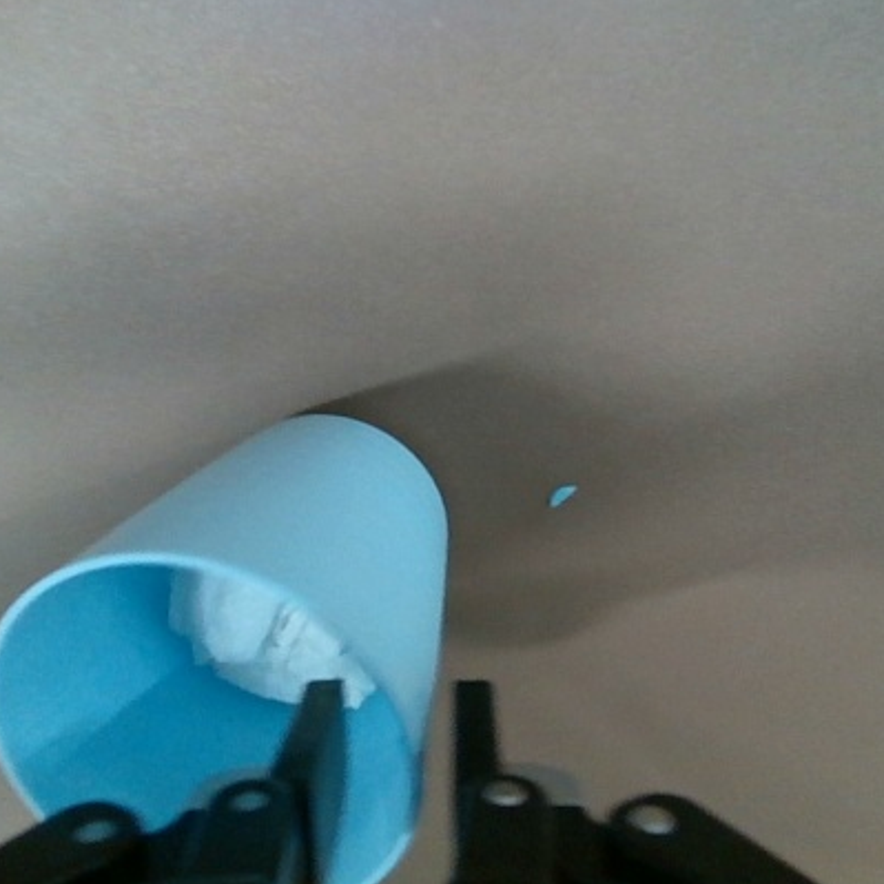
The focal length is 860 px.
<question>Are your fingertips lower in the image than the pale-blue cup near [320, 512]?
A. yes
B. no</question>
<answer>A</answer>
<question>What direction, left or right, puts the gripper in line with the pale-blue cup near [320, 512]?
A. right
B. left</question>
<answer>B</answer>
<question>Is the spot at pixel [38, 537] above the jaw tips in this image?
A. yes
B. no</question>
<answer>A</answer>
